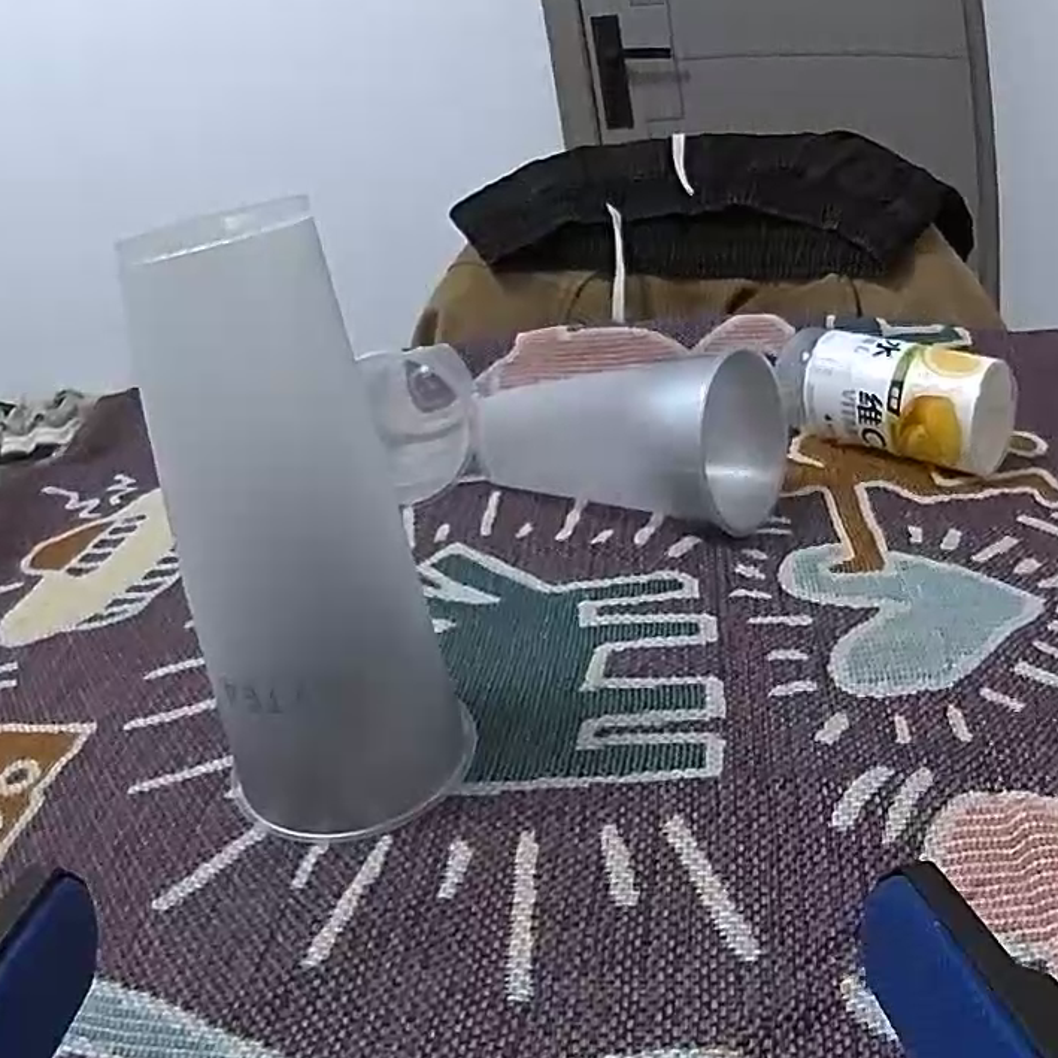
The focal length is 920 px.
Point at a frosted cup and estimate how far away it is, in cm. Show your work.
Position in the image: (349, 730)
Opposite edges: (178, 551), (396, 500)
Apparent size = √((396 − 178)² + (551 − 500)²) = 224 px
True size ≈ 6.4 cm
Distance from the camera = focal length × true size ÷ apparent size = 920 × 6.4 ÷ 224 = 26.3 cm
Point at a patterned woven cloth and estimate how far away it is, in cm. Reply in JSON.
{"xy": [548, 1040], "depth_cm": 20.6}
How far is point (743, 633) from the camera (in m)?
0.344
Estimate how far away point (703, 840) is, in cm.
25.4
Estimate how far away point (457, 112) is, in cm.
165.6
